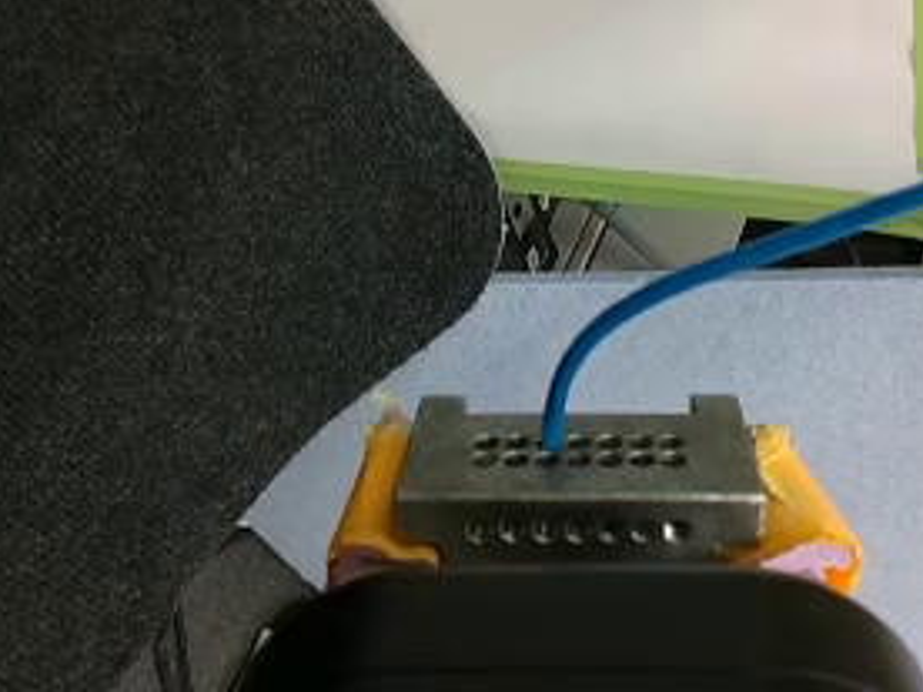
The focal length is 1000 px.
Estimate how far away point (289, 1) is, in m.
0.428
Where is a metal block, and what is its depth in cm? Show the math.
Pixel: (647, 499)
Edge pixels: (399, 481), (757, 481)
Apparent span = 757 - 399 = 358 px
Physical span: about 4.0 cm
Depth = focal length * physical span / apparent span = 1000 * 4.0 / 358 = 11.2 cm
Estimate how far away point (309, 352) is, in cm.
47.5
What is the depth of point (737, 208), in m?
0.455
